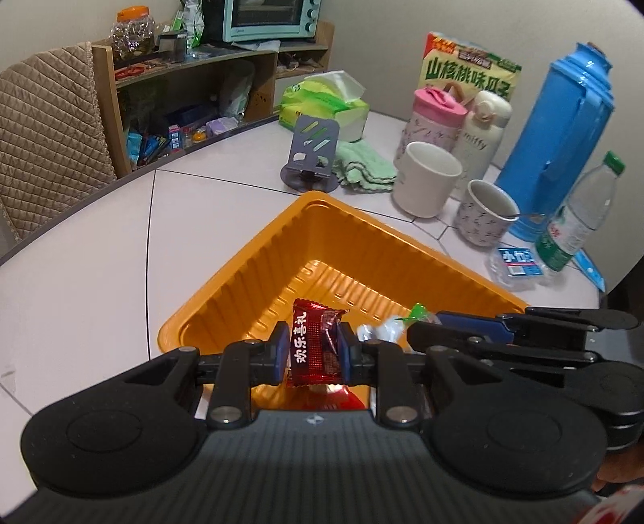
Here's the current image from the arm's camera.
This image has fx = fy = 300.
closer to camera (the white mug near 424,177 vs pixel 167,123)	white mug near 424,177
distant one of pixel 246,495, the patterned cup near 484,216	patterned cup near 484,216
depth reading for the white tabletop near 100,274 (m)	0.275
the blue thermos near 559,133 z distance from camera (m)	0.293
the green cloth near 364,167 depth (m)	0.414
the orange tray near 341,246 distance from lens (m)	0.312
